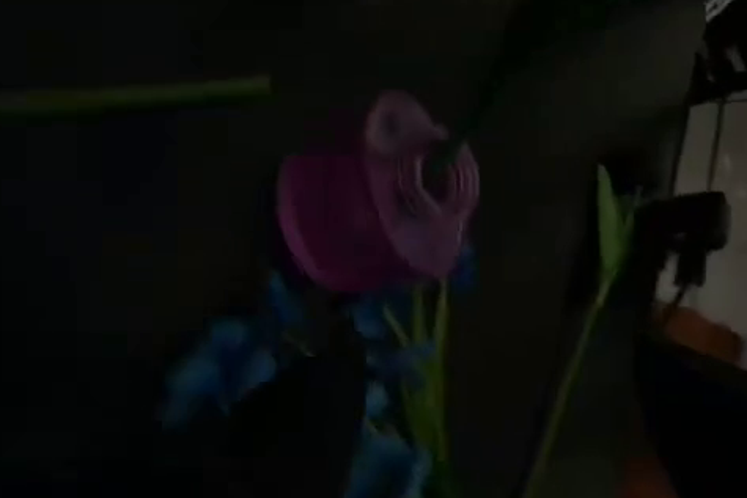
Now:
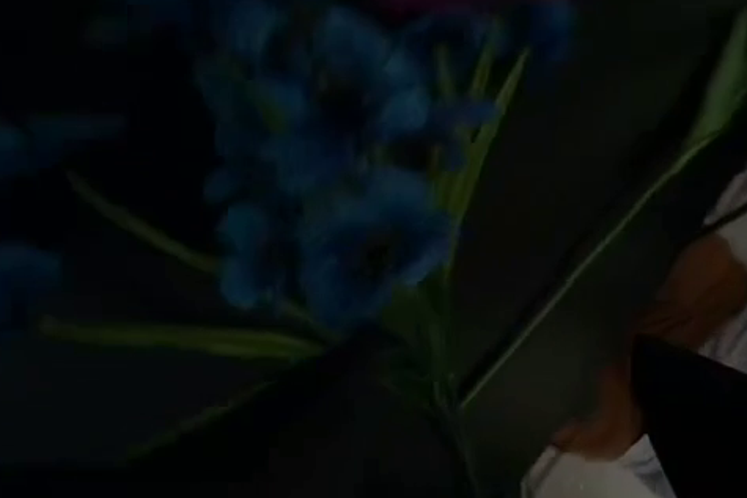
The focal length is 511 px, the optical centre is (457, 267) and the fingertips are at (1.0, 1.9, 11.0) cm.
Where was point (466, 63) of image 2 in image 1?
[404, 309]
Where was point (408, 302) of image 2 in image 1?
out of view
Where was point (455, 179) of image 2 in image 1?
[425, 395]
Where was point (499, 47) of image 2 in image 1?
[424, 284]
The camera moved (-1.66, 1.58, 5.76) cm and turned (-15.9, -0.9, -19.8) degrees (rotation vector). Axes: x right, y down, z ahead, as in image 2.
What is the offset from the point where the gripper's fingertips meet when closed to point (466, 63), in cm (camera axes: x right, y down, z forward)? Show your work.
In image 1: (404, 309)
Lens distortion: small
Without the rotation = (404, 309) rotated by (15.9, 0.9, 19.8) degrees = (424, 149)
Parallax in y = 149 - 63 = 86 px
Pixels from centre = 149 - 267 = -118 px
Depth = (focal length · move down - pixels from centre · move ahead) / parallax = (511 · 1.58 - (-118) · 5.76) / 86 = (807.38 - (-679.68)) / 86 = 1487.06 / 86 = 17.3 cm
Right of the camera = (x - centre x) · depth / focal length = (466 - 457) · 17.3 / 511 = 0.3 cm
Down from the camera = (y - centre y) · depth / focal length = (63 - 267) · 17.3 / 511 = -6.9 cm
Offset = (right, down, depth) - fingertips = (0.3, -6.9, 17.3) - (1.0, 1.9, 11.0) = (-0.7, -8.8, 6.3) cm
Between the fingers? no
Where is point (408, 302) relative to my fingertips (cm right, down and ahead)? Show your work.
In image 1: out of view, so can't triangulate
Depth ≈ 19.7 cm
Right of the camera = (x - centre x) · depth / focal length = (408 - 457) · 19.7 / 511 = -1.9 cm
Down from the camera = (y - centre y) · depth / focal length = (302 - 267) · 19.7 / 511 = 1.3 cm
Offset = (right, down, depth) - fingertips = (-1.9, 1.3, 19.7) - (1.0, 1.9, 11.0) = (-2.9, -0.6, 8.7) cm
Between the fingers? no
